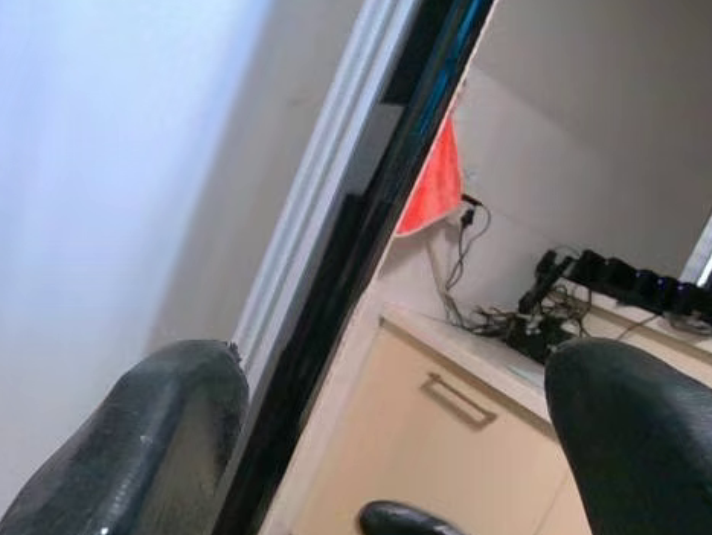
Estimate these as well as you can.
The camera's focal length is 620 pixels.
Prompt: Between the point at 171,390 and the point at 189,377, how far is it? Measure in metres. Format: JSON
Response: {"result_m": 0.005}

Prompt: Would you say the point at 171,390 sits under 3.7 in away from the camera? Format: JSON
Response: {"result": true}

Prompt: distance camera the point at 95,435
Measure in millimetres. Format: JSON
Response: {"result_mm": 66}

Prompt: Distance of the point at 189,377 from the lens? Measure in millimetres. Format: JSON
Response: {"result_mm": 78}

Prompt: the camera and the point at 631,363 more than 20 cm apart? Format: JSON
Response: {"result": false}

